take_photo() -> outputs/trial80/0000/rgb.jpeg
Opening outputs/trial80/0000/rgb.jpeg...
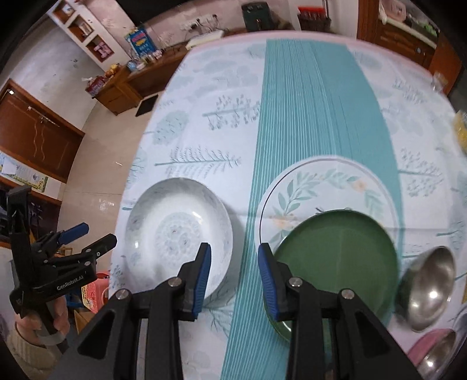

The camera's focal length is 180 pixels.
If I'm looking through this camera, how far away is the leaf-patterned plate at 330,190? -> ~207 millimetres
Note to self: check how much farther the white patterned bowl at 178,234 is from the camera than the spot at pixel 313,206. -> ~40 millimetres
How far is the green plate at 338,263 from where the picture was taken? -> ~181 millimetres
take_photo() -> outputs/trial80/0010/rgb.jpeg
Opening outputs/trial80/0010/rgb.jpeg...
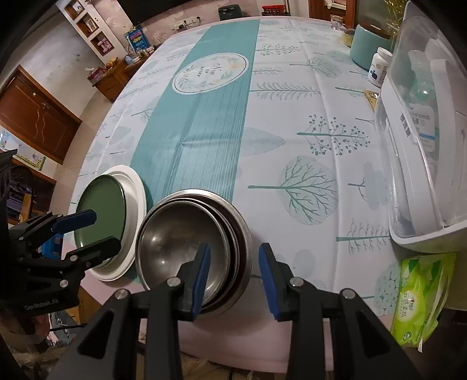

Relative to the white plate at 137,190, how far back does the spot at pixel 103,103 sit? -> ~1772 millimetres
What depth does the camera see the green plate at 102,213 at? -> ~271 millimetres
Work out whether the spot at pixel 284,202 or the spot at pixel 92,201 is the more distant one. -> the spot at pixel 92,201
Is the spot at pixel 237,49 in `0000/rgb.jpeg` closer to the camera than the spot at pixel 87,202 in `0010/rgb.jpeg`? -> no
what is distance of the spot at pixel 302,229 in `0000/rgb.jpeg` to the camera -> ~193 millimetres
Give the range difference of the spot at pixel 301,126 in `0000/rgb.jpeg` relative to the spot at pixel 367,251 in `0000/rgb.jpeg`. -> ~70 millimetres
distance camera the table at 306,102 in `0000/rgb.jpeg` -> ~250 millimetres
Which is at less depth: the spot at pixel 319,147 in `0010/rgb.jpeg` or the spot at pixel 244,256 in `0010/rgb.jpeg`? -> the spot at pixel 244,256 in `0010/rgb.jpeg`
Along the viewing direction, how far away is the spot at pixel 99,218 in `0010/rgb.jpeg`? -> ~270 millimetres
